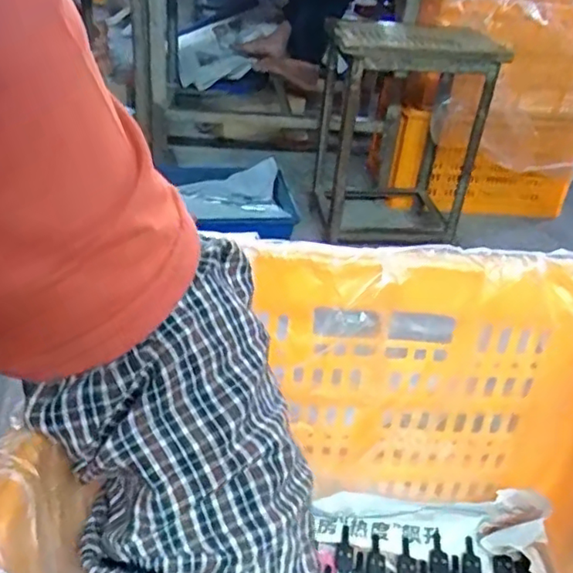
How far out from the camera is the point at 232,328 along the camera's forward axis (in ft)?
0.857

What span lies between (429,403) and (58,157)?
312mm

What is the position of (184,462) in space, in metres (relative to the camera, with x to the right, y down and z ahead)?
(-0.039, 0.068, 0.235)

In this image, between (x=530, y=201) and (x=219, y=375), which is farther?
(x=530, y=201)

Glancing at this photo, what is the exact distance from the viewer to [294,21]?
2125 mm

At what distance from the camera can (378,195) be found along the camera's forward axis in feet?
5.572

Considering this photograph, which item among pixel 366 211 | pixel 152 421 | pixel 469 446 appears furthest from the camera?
pixel 366 211

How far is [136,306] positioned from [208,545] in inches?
3.90

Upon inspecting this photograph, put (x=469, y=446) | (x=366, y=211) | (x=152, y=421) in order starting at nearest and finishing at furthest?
(x=152, y=421), (x=469, y=446), (x=366, y=211)

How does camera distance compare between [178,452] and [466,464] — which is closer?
[178,452]

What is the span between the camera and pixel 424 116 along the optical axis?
4.998 feet

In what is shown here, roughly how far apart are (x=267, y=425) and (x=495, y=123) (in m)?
1.295

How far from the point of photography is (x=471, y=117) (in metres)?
1.354

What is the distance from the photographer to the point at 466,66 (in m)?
1.215

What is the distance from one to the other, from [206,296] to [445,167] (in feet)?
4.377

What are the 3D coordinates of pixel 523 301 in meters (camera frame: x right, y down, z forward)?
(0.144, 0.009, 0.372)

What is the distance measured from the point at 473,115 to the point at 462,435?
1060 mm

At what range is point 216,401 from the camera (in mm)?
248

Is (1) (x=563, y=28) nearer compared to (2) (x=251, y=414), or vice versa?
(2) (x=251, y=414)

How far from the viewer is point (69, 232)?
192mm

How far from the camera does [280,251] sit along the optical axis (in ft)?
1.198

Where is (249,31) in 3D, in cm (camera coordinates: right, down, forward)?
(-12.9, -89.5, 214.1)

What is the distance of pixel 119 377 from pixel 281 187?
1417 millimetres
